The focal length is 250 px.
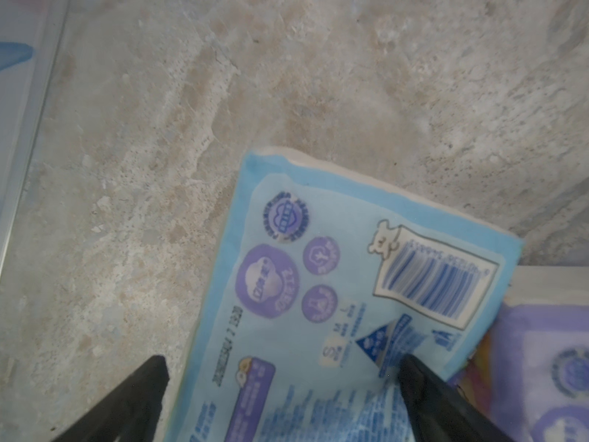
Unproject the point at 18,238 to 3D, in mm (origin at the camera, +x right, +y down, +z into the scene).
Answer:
(-176, 10, 149)

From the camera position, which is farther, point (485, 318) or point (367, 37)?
point (367, 37)

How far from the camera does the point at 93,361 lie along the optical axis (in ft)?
0.50

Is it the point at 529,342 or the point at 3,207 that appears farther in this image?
the point at 3,207

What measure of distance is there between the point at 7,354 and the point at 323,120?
0.25 m

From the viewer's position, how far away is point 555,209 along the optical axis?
0.13 m

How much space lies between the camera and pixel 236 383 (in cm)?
8.1

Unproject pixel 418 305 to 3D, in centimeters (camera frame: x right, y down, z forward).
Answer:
(3.9, 2.5, 7.9)

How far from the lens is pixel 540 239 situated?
131mm

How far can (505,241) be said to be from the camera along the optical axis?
0.271 ft

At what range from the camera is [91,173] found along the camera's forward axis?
143mm

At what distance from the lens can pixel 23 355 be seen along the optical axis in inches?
6.10

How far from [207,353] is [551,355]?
0.11m

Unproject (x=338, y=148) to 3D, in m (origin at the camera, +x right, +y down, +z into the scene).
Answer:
(0.023, -0.036, 0.133)

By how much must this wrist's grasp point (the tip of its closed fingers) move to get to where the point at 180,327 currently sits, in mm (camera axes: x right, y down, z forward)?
(-65, 8, 51)

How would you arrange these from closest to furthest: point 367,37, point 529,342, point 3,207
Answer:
1. point 529,342
2. point 367,37
3. point 3,207

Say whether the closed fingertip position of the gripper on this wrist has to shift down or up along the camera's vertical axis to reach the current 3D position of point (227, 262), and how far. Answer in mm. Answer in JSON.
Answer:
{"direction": "up", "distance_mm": 39}

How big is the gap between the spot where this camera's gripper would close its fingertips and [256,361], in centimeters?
1.9

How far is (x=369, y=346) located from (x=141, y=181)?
0.466 ft

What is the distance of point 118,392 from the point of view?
7.0cm

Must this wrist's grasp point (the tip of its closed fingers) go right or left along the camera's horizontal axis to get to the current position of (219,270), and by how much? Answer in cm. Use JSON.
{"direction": "left", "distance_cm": 2.1}

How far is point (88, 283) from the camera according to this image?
148 millimetres

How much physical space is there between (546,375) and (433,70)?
0.13m

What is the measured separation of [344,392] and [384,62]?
0.14 metres

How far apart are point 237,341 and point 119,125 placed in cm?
13.5

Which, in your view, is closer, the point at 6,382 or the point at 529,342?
the point at 529,342

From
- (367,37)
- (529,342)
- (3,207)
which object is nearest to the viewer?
(529,342)
